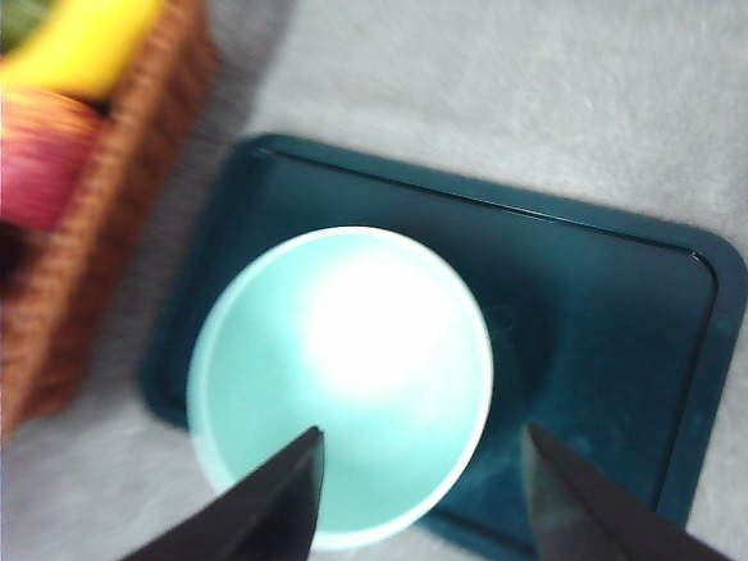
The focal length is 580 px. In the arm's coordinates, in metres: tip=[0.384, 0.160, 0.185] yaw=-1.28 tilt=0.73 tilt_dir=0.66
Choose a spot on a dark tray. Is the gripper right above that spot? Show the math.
Dark tray: at (612, 308)
Where the gripper would land: (520, 467)
Error right in the image ~ 0.044 m
Error up in the image ~ 0.068 m
Image right, in the arm's axes = (cos(yaw), sin(yaw)) = (cos(-1.28), sin(-1.28)) = (0.287, -0.958)
Image up, in the arm's axes = (-sin(yaw), cos(yaw)) = (0.958, 0.287)
Move = error right * image right + error up * image up = 0.044 * (0.287, -0.958) + 0.068 * (0.958, 0.287) = (0.078, -0.023) m
Target = tip + move = (0.384, 0.160) + (0.078, -0.023) = (0.462, 0.137) m
Distance to move = sqrt(0.078**2 + (-0.023)**2) = 0.081 m
Lined up (within 0.02 m)? 0.081 >= 0.02, so no
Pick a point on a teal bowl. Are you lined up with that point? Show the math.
Teal bowl: at (349, 332)
Where the gripper would land: (520, 467)
Error right in the image ~ -0.078 m
Error up in the image ~ 0.062 m
Image right, in the arm's axes = (cos(yaw), sin(yaw)) = (cos(-1.28), sin(-1.28)) = (0.287, -0.958)
Image up, in the arm's axes = (-sin(yaw), cos(yaw)) = (0.958, 0.287)
Move = error right * image right + error up * image up = -0.078 * (0.287, -0.958) + 0.062 * (0.958, 0.287) = (0.037, 0.093) m
Target = tip + move = (0.384, 0.160) + (0.037, 0.093) = (0.421, 0.253) m
Distance to move = sqrt(0.037**2 + 0.093**2) = 0.100 m
Lined up (within 0.02 m)? 0.100 >= 0.02, so no
